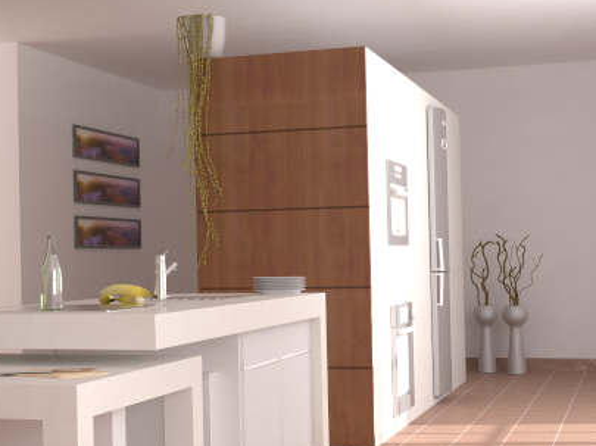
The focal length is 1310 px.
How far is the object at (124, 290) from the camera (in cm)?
461.2
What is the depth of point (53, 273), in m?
4.03
